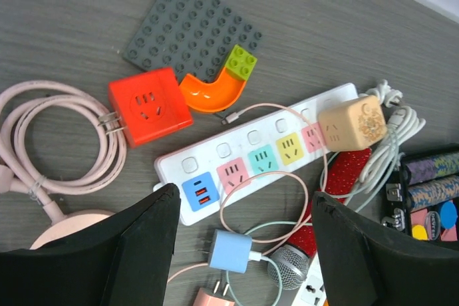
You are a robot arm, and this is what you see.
Someone wants to drag the tan cube near (350, 122) to the white power strip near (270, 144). Do they drag it right or left in the picture?
left
Is the tan cube near (350, 122) narrower than 0.2 m or not? Reply YES or NO.
YES
